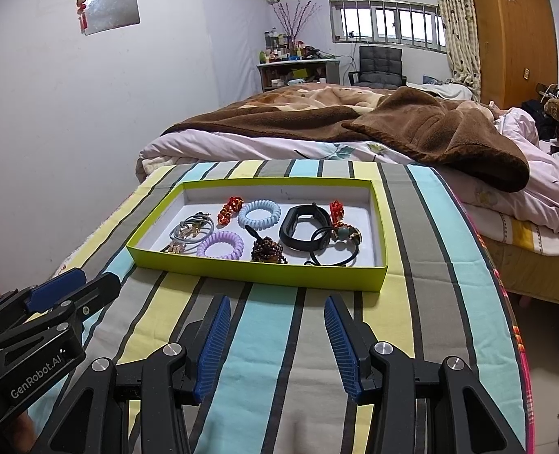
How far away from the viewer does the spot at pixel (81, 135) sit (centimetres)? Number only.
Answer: 93.7
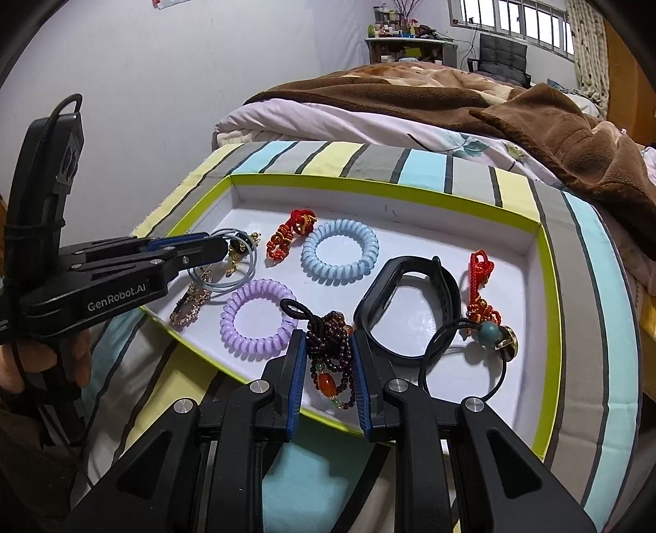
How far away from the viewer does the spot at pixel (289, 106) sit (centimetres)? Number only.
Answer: 50.0
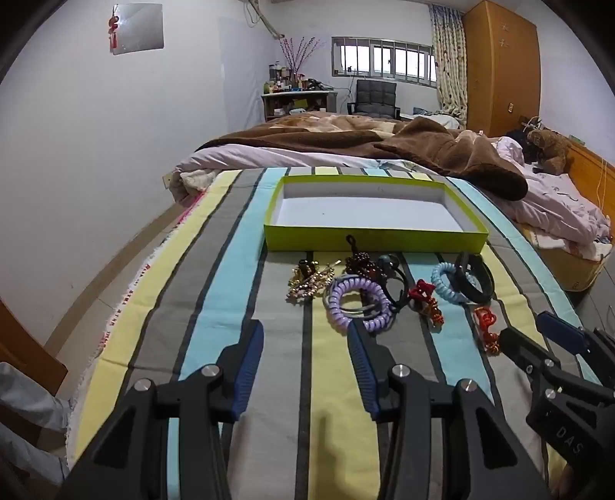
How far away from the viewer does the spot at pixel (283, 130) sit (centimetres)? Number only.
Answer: 81.5
